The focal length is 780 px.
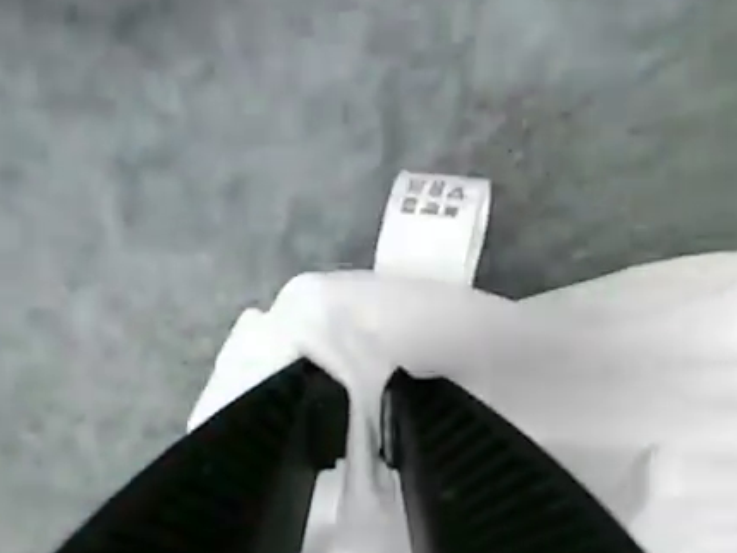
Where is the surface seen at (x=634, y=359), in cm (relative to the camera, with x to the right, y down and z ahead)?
(5.0, 1.6, 14.7)

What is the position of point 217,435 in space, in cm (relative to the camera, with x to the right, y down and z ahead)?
(-2.0, 2.1, 10.8)

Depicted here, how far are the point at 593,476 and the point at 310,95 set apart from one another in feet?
0.297

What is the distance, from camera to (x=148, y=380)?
0.571ft

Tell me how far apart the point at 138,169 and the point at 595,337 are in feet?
0.307

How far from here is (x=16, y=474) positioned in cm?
18.3

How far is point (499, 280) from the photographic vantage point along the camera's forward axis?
166 millimetres

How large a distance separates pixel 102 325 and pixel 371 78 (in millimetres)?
77

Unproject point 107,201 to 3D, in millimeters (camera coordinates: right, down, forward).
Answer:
(-52, -15, 157)

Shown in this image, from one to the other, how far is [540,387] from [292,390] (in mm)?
51

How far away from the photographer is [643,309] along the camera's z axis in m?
0.146

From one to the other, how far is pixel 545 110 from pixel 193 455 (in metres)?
0.093

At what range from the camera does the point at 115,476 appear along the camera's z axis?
185 mm

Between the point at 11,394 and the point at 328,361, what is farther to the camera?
the point at 11,394

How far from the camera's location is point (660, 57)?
0.148 meters

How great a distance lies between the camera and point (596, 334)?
146mm

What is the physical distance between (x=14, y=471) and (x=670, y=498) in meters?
0.142

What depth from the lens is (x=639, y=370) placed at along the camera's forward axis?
0.147m

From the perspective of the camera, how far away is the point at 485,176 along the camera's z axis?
156 millimetres

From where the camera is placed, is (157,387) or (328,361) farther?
(157,387)
